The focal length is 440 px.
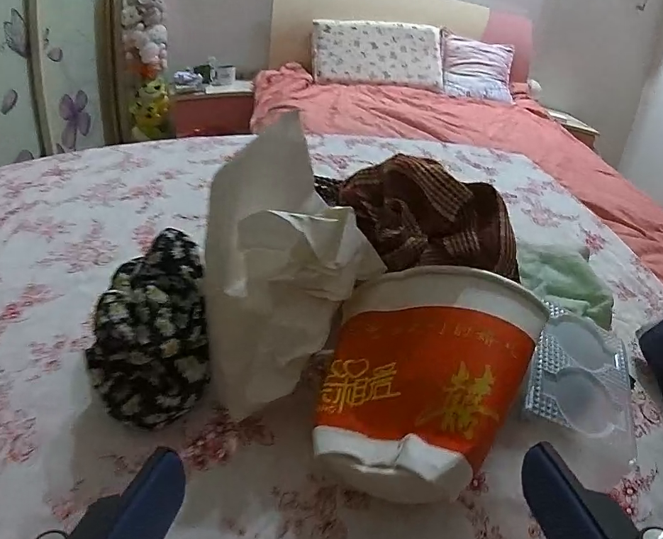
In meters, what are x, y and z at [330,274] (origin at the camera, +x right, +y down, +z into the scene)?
(0.000, 0.002, 0.163)

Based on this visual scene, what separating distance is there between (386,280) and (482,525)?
0.354 feet

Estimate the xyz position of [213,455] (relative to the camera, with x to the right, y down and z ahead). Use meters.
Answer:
(-0.048, 0.073, 0.160)

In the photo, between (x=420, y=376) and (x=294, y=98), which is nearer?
(x=420, y=376)

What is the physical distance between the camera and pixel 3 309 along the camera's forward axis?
0.725ft

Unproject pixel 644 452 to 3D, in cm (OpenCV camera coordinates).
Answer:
(16.0, 8.7, 16.5)

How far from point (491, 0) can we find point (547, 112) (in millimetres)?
730

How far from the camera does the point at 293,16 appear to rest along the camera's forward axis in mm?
1926

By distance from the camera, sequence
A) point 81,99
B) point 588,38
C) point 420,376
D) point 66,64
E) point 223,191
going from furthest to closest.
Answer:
point 588,38 > point 81,99 > point 66,64 > point 223,191 > point 420,376

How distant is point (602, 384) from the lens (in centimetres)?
15.7

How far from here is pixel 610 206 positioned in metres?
1.120

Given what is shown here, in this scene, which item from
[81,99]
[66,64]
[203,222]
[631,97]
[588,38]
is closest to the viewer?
[203,222]

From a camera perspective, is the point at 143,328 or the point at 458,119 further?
the point at 458,119

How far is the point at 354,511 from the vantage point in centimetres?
14.4

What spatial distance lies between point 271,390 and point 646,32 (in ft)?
11.042

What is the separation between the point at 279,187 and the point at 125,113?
2.312 meters

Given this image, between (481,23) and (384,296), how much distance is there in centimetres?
244.0

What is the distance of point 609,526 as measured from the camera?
2.43 inches

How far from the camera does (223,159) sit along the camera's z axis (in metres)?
0.416

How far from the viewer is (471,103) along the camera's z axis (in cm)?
191.1

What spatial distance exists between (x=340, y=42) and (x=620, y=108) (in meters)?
2.006

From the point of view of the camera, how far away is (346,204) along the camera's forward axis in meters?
0.203

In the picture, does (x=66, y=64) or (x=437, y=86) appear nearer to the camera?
(x=66, y=64)
